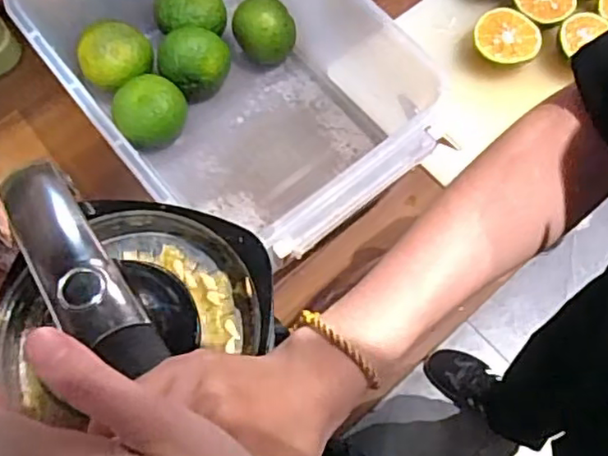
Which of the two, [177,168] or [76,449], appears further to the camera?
[177,168]

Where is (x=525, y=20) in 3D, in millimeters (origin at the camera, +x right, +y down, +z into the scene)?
(239, -223, 654)

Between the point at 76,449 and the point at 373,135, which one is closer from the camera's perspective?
the point at 76,449

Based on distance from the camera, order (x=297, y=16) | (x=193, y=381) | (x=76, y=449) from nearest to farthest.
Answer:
1. (x=76, y=449)
2. (x=193, y=381)
3. (x=297, y=16)

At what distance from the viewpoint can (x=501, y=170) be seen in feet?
1.074

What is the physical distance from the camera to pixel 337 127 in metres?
0.657

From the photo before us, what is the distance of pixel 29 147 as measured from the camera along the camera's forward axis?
0.682 m

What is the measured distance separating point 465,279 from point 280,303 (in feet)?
0.934

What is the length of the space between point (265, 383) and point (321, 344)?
38mm

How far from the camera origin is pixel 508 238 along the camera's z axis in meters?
0.326

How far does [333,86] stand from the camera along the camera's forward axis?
67.6cm

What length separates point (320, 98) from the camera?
2.206ft

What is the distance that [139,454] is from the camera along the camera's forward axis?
0.232 metres

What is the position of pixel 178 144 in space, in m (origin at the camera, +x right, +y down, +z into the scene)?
(-0.129, -0.088, 0.660)

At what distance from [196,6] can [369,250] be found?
310 millimetres

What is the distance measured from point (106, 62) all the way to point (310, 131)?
21.6cm

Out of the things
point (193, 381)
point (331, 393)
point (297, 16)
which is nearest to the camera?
point (193, 381)

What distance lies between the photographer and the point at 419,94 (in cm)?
66.7

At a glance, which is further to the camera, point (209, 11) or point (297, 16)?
point (297, 16)

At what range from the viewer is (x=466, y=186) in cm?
33.4

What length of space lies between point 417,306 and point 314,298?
27.6 centimetres

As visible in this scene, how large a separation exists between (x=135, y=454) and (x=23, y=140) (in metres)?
0.539

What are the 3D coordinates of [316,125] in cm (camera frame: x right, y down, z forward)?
(1.5, -10.9, 66.2)
